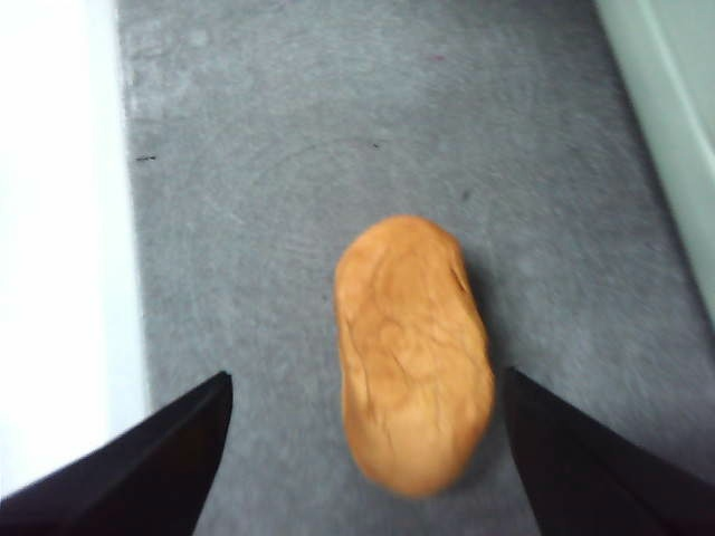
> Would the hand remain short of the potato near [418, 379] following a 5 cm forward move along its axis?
Nope
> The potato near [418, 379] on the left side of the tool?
Nope
